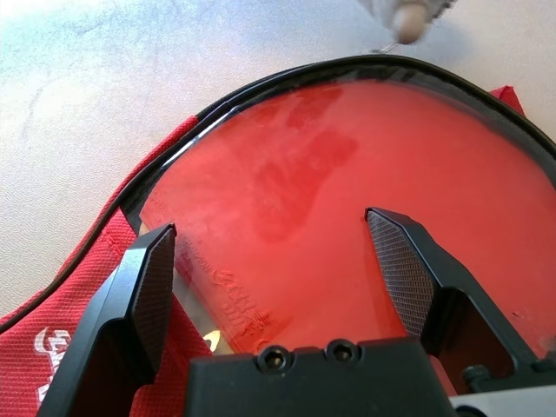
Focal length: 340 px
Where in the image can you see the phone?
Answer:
I can't answer that: there isn't a phone in the photo.
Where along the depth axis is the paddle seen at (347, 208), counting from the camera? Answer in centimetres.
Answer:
It's roughly 13.8 centimeters from the lens.
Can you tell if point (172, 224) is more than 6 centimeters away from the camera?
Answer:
Yes
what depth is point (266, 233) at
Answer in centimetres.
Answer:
The camera is 13.6 centimeters from point (266, 233).
